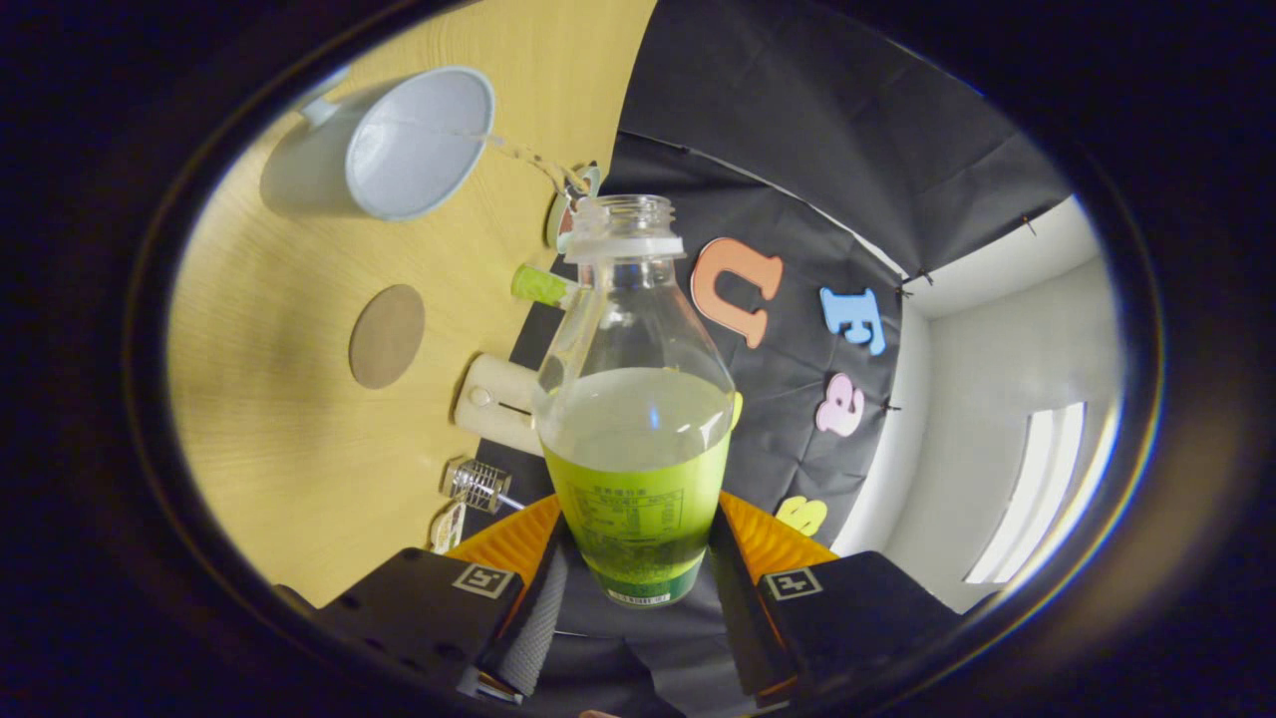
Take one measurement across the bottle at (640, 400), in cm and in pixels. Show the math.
Physical size ≈ 5.8 cm
Endpoints: (537, 381), (732, 418)
Size in the image = sqrt((732 - 537)^2 + (418 - 381)^2) = 198 px
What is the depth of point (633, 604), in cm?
12.0
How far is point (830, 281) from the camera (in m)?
0.97
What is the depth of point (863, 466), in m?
1.01
